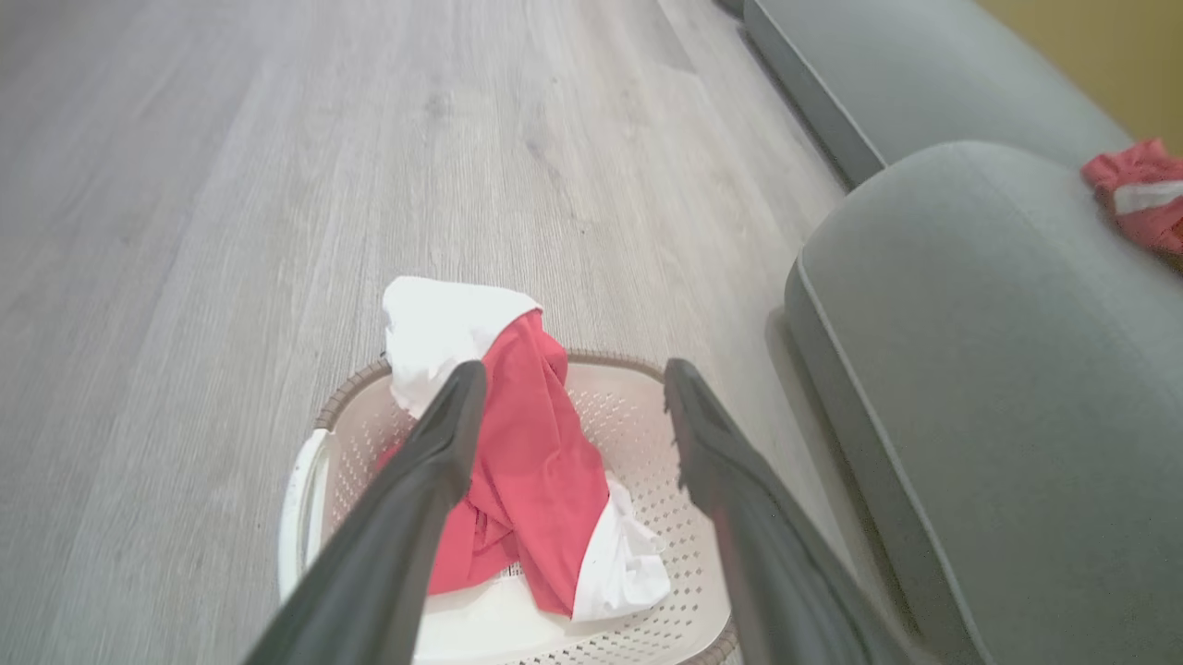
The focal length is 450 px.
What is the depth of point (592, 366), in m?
0.398
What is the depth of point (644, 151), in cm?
90.2
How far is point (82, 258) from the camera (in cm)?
44.7
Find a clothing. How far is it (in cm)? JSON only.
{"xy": [527, 462], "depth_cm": 39.2}
